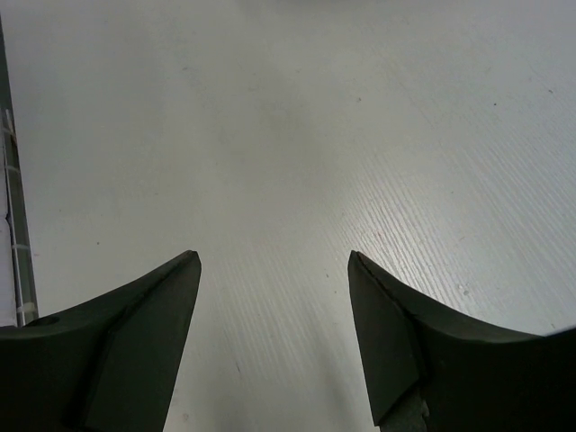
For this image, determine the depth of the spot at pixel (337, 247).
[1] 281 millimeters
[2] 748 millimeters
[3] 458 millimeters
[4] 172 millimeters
1
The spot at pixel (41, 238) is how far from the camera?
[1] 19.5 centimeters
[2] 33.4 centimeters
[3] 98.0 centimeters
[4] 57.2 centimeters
2
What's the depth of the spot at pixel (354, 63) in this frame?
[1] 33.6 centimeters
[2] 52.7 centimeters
1
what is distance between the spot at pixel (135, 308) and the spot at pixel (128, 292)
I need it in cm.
1.1 centimeters
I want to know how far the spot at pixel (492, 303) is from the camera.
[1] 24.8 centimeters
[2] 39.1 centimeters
1
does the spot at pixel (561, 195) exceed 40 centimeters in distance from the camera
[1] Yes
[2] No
2
